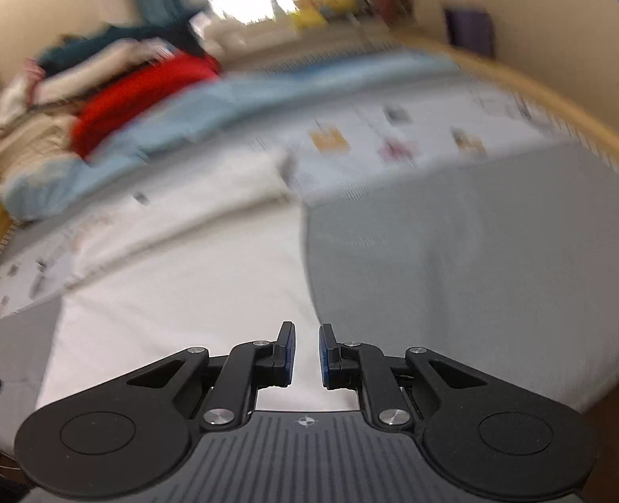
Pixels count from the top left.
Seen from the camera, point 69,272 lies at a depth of 50 centimeters.
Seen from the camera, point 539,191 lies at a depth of 36 centimeters.
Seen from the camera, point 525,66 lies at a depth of 79 centimeters.
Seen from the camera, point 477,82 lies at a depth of 71 centimeters.
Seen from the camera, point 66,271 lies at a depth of 51 centimeters.
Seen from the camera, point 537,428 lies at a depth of 4 centimeters.
